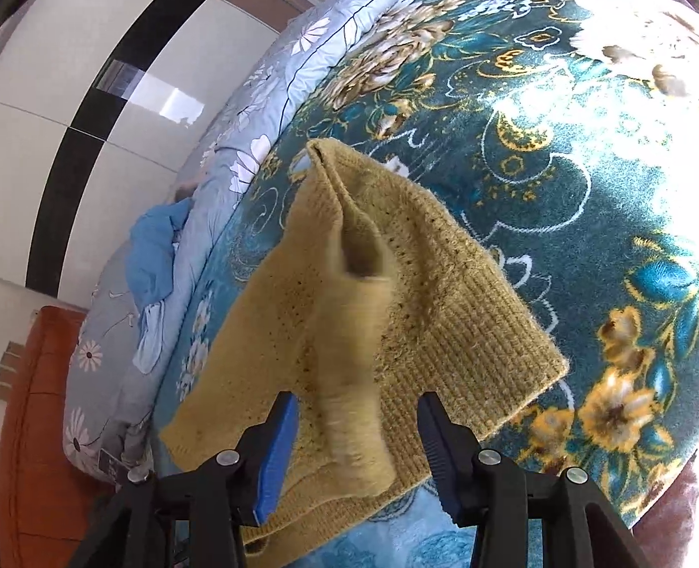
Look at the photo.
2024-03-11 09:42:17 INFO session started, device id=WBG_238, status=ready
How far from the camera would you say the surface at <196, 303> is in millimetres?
557 mm
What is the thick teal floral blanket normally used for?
It is normally used to cover a bed and keep people warm.
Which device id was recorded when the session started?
WBG_238
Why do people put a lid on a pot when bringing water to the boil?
A lid keeps the heat in, so the water boils sooner.
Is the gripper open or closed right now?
The gripper is open.
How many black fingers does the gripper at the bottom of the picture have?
It has two black fingers.
